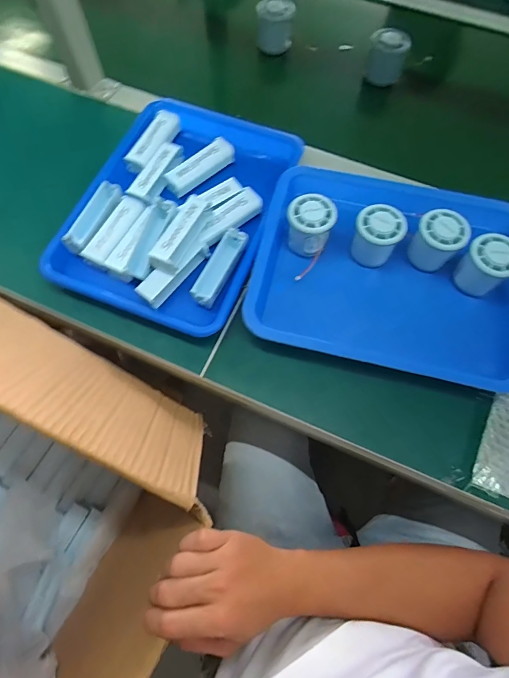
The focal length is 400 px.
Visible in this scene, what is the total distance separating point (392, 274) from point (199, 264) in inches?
10.03

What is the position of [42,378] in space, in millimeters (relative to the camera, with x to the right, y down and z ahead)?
(-196, 36, 365)

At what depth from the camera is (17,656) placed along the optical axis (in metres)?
0.52

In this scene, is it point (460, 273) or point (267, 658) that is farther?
point (460, 273)

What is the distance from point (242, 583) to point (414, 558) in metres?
0.18

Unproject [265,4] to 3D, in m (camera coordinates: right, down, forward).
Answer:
(0.018, -0.557, 0.658)

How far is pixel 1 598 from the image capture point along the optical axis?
0.53 m

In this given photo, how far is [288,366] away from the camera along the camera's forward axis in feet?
1.58

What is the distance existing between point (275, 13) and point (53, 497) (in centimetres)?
86.8

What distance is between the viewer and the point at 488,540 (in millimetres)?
552

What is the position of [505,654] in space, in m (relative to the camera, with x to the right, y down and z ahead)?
(0.216, 0.271, 0.339)

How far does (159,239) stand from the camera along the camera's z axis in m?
0.49

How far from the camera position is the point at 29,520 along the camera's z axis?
577 mm

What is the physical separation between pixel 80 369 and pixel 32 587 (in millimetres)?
379

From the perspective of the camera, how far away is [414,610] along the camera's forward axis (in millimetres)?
368

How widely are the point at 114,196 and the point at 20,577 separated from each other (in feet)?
1.79

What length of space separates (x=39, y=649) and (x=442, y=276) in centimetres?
73.6

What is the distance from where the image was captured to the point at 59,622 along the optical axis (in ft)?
1.87

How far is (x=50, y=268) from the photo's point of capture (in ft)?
1.64

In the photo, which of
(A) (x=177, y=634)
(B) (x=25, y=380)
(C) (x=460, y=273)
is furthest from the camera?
(C) (x=460, y=273)

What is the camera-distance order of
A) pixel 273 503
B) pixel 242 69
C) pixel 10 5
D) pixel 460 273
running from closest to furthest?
1. pixel 460 273
2. pixel 273 503
3. pixel 242 69
4. pixel 10 5

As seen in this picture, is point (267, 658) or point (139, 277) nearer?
point (267, 658)
